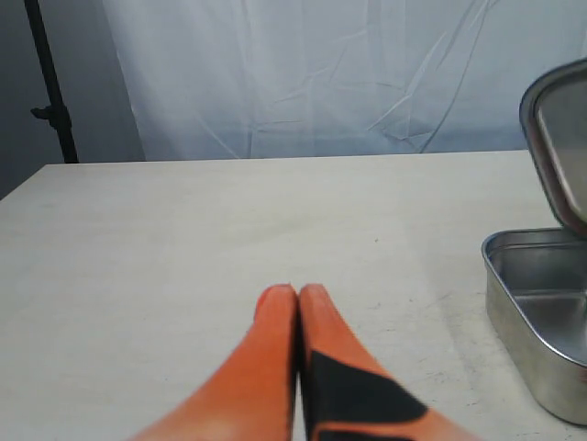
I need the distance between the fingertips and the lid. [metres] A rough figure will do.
about 0.15 meters
